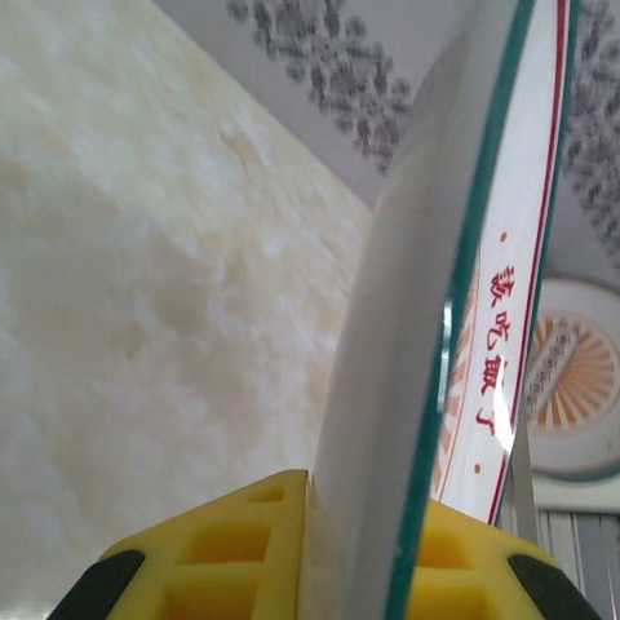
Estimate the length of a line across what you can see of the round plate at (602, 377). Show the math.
Actual size ≈ 17.4 cm
Edges: (583, 477), (617, 293)
Size in the image = √((617 - 583)² + (477 - 293)²) = 187 px
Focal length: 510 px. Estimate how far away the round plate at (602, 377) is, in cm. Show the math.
Distance = focal length × actual size / size in the image = 510 × 17.4 / 187 = 47.5 cm
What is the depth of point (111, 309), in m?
0.27
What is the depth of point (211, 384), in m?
0.30
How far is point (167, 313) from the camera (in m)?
0.29
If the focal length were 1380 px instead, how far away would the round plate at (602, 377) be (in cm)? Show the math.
Distance = focal length × actual size / size in the image = 1380 × 17.4 / 187 = 128.4 cm
